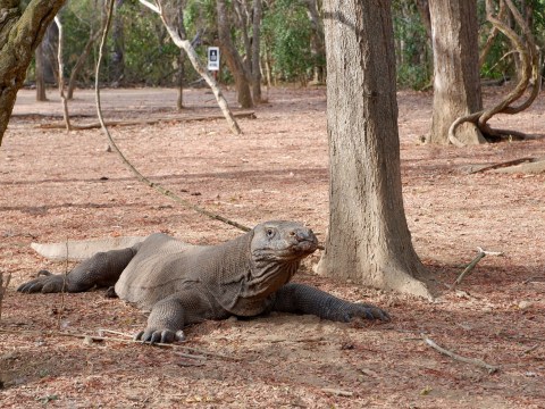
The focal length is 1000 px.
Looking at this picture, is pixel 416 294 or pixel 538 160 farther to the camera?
pixel 538 160

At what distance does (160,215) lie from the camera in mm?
9216

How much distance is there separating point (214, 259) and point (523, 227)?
359 centimetres

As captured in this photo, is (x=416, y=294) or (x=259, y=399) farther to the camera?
(x=416, y=294)

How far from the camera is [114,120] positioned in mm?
19475

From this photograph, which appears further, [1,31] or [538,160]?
[538,160]

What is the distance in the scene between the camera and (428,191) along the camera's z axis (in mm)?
10338

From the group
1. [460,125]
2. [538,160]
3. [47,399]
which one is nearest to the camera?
[47,399]

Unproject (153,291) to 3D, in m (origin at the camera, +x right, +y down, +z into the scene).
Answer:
(-0.70, 0.51, 5.90)

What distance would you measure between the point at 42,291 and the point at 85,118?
14.6 m

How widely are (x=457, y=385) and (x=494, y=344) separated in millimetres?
748

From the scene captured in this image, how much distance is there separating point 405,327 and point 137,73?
34270mm

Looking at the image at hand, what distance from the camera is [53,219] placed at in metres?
9.15

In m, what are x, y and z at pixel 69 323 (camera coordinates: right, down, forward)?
(-1.13, 0.66, 5.54)

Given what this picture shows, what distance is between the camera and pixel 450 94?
45.8 ft

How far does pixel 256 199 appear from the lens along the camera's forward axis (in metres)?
10.1

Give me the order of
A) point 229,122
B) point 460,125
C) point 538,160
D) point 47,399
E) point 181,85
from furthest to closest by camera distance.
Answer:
point 181,85
point 229,122
point 460,125
point 538,160
point 47,399

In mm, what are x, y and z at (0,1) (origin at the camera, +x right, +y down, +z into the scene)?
(-1145, -853, 4194)

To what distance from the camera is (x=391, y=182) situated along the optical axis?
255 inches

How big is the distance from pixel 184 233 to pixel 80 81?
97.7 ft

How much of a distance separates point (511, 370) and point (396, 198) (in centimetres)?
206

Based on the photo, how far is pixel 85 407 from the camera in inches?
157

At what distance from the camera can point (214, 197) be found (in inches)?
406
